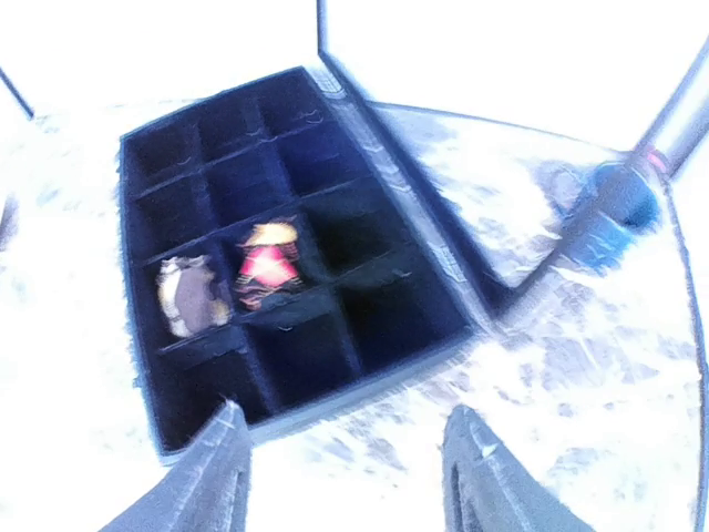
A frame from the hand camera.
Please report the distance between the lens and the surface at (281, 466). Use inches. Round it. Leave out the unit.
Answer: 11
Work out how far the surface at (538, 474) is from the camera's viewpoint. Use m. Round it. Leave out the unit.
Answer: 0.26
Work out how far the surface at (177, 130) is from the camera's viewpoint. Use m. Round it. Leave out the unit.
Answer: 0.39
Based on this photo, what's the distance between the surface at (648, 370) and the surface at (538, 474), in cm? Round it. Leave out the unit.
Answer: 16
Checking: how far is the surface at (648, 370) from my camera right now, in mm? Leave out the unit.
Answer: 285
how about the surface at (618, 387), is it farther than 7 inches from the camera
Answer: yes
